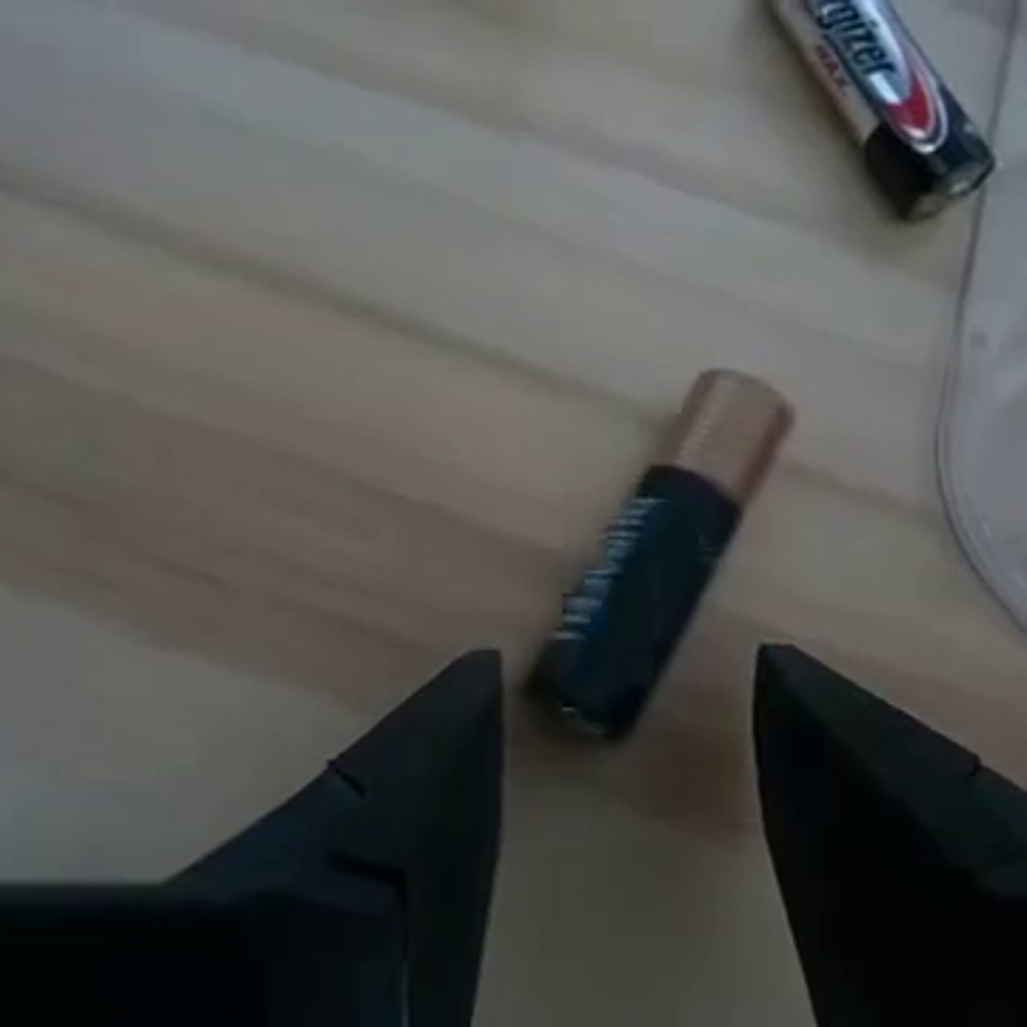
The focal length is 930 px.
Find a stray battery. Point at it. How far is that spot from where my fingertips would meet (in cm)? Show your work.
Where the fingertips would meet: at (611, 674), depth ≈ 10.9 cm
Stray battery: at (920, 141), depth ≈ 13.9 cm
Forward = object depth − fingertip depth = 13.9 − 10.9 = 3.0 cm
Right of the fingertips ≈ 4.9 cm
Down from the fingertips ≈ -7.5 cm
Total distance = √(forward² + right² + down²) = √(3.0² + 4.9² + (-7.5)²) = 9.4 cm
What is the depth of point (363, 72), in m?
0.143
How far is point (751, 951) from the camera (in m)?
0.111
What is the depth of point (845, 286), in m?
0.141
